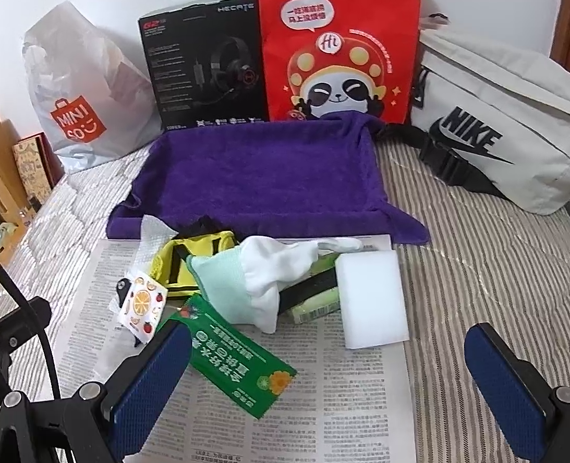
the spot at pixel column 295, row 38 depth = 0.41 m
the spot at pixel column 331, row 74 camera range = 0.44 m
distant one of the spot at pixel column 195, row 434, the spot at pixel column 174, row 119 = the spot at pixel column 174, row 119
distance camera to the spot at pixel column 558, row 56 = 0.38 m
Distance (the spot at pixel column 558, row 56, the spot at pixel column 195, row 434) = 0.81 m
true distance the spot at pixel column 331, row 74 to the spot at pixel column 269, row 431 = 0.46 m
